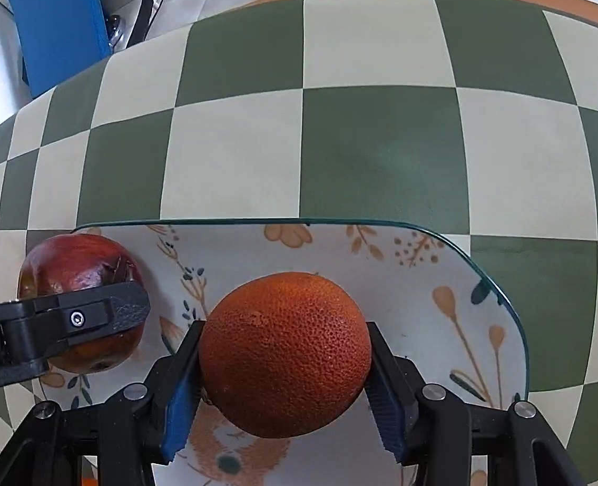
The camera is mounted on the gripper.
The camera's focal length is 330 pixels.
1. does the plate at pixel column 486, row 309 exceed 20 cm in distance from the camera
No
2. Compute the depth of the apple at pixel column 80, row 277 in camera coordinates. In centimetres, please. Number only.
11.2
3. Tell me how far it is between the apple at pixel column 80, row 277 and the plate at pixel column 486, row 309. In centimetres, please. Number only.
16.0
4. Using depth, how far is pixel column 149, row 171 from pixel column 212, row 99? In centimetres, please. Number only.
5.6
5. How far back from the lens is pixel column 85, row 6? In centimetres, please. Number only.
47.0
6. I need to know if pixel column 212, row 99 is closer than 7.1 cm to the camera.
No
7. i need the depth for pixel column 371, row 261
In centimetres, please. Number only.
12.3
8. ok so pixel column 276, row 166 and pixel column 114, row 139, which one is further away from the camera in this shot
pixel column 114, row 139
